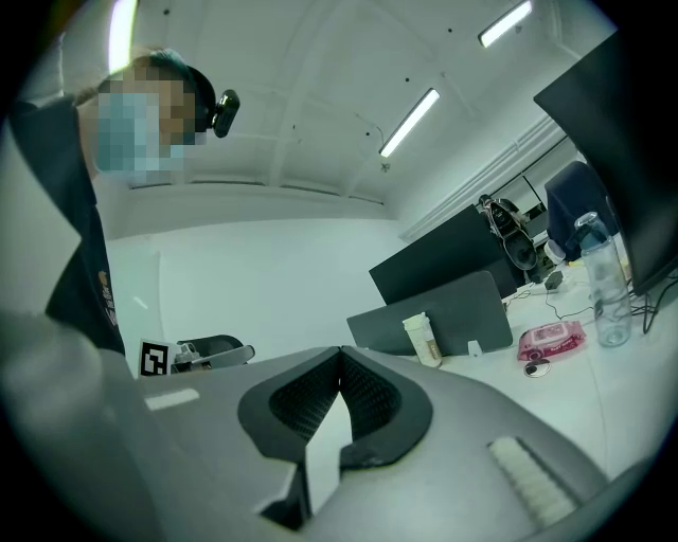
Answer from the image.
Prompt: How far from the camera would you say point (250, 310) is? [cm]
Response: 154.2 centimetres

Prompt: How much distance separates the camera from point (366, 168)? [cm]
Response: 276.5 centimetres

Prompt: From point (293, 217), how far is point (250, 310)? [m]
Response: 1.554 metres

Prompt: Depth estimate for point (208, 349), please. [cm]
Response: 51.1 centimetres

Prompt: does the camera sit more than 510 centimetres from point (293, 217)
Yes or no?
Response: no

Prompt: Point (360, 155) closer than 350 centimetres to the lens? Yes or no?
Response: yes

